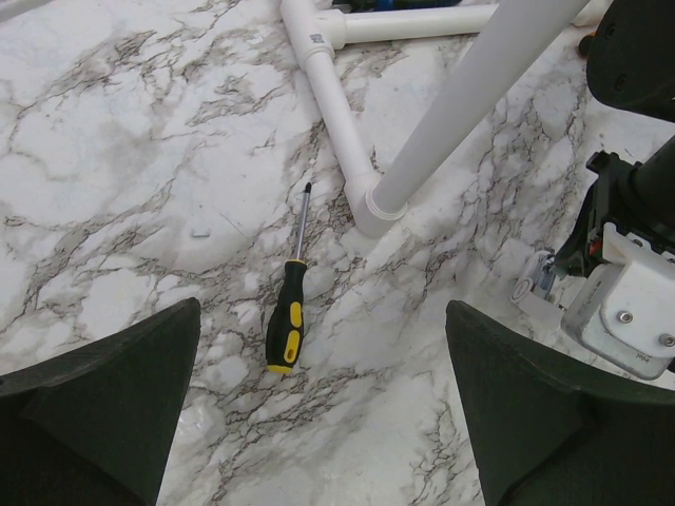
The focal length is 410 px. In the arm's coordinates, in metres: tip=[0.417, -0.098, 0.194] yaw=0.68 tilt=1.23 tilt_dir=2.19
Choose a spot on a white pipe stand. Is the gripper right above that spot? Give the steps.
White pipe stand: pixel (521, 26)
Going straight down, the gripper lands at: (292, 359)
Error right in the picture: about 0.068 m
Error up in the picture: about 0.101 m
Picture right, in the arm's axes = (cos(yaw), sin(yaw)) = (cos(0.68), sin(0.68)) = (0.778, 0.629)
Picture up, in the arm's axes = (-sin(yaw), cos(yaw)) = (-0.629, 0.778)
Move = error right * picture right + error up * picture up = 0.068 * (0.778, 0.629) + 0.101 * (-0.629, 0.778) = (-0.011, 0.121) m
Target = tip + move = (0.417, -0.098) + (-0.011, 0.121) = (0.406, 0.023) m
Length of the move = sqrt((-0.011)^2 + 0.121^2) = 0.121 m
Lined up (within 0.02 m)? 0.121 >= 0.02, so no
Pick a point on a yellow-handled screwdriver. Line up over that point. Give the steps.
Yellow-handled screwdriver: pixel (285, 331)
Going straight down, the gripper lands at: (292, 359)
Error right in the picture: about -0.006 m
Error up in the picture: about 0.019 m
Picture right, in the arm's axes = (cos(yaw), sin(yaw)) = (cos(0.68), sin(0.68)) = (0.778, 0.629)
Picture up, in the arm's axes = (-sin(yaw), cos(yaw)) = (-0.629, 0.778)
Move = error right * picture right + error up * picture up = -0.006 * (0.778, 0.629) + 0.019 * (-0.629, 0.778) = (-0.017, 0.011) m
Target = tip + move = (0.417, -0.098) + (-0.017, 0.011) = (0.400, -0.087) m
Length of the move = sqrt((-0.017)^2 + 0.011^2) = 0.02025 m
Lined up before moving (within 0.02 m)? 0.02025 >= 0.02, so no
